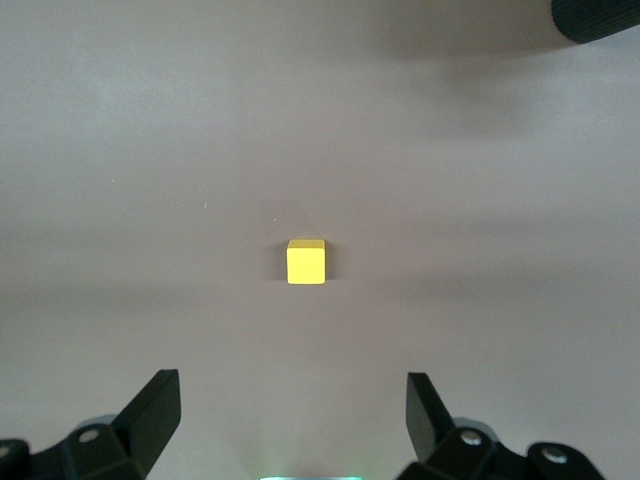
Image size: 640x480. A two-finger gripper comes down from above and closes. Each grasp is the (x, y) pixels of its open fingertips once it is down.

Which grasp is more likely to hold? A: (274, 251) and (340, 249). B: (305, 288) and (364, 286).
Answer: A

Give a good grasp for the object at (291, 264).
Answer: [[282, 259], [332, 259]]

